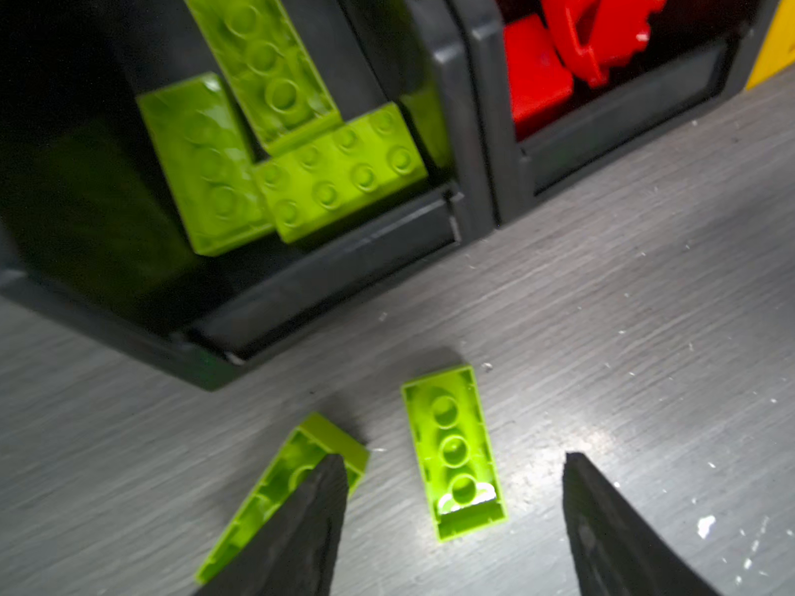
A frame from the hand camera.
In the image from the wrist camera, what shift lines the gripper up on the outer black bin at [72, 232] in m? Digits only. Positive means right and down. (-0.107, -0.058)
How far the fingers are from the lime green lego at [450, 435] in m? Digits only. 0.047
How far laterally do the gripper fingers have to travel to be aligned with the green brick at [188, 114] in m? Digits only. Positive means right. -0.106
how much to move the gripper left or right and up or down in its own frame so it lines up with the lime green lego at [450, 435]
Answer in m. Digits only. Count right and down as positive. (0.001, 0.029)
